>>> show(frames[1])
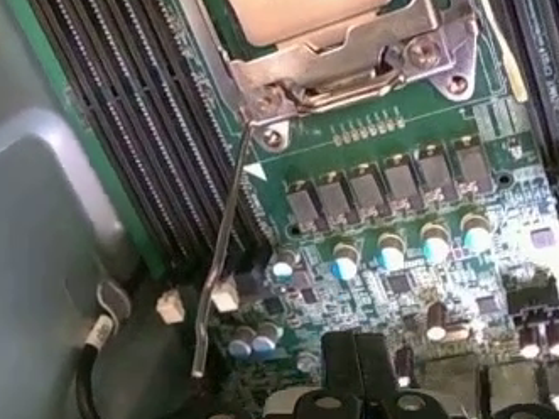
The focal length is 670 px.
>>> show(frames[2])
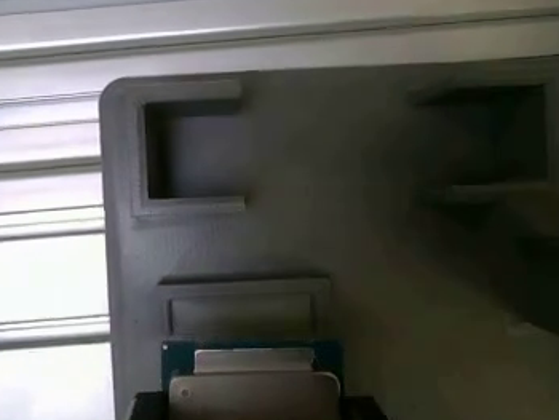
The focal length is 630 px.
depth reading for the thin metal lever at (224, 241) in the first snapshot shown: 211 millimeters.
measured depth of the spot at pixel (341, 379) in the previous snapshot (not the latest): 124 millimeters.
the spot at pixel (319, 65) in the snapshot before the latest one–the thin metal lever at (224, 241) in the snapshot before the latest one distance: 65 millimeters.
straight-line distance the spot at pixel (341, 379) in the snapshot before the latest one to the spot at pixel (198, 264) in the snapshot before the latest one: 109 millimeters.
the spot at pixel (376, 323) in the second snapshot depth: 219 millimeters.
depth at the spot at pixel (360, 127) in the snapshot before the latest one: 194 millimeters.
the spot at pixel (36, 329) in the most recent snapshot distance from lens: 214 millimeters.
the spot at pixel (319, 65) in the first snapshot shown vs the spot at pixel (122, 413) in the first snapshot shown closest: The spot at pixel (319, 65) in the first snapshot shown.
